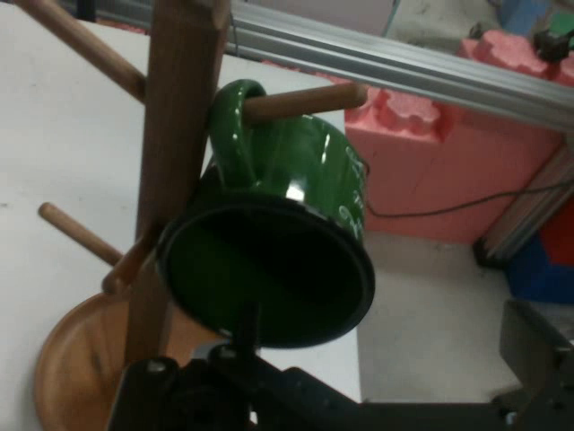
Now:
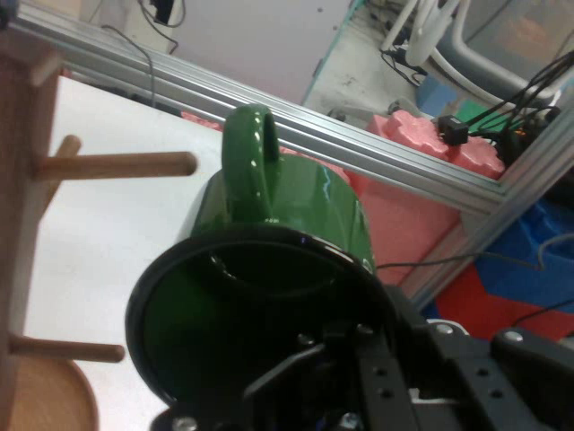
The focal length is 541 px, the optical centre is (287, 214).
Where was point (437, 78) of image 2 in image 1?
out of view
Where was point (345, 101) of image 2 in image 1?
[422, 30]
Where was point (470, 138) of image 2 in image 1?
[571, 53]
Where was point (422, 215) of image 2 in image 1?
[522, 142]
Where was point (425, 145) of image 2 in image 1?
[522, 65]
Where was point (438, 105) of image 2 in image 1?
[526, 21]
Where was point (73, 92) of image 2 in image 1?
hidden
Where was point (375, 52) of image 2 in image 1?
out of view
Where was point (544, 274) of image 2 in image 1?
out of view
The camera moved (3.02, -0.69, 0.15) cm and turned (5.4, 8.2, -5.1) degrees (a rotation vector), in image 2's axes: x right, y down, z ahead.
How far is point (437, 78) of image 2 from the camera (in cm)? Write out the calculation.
Match in image 1: out of view, so can't triangulate
Depth ~ 191.2 cm
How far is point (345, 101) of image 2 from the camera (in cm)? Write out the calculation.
Match in image 1: (422, 30)
Lens distortion: small
Corrected for the turn = (422, 30) rotated by (-5.4, -8.2, 5.1) degrees = (352, 98)
Parallax in x = 352 - 345 = 7 px, too small to triangulate
Depth ~ 272.1 cm
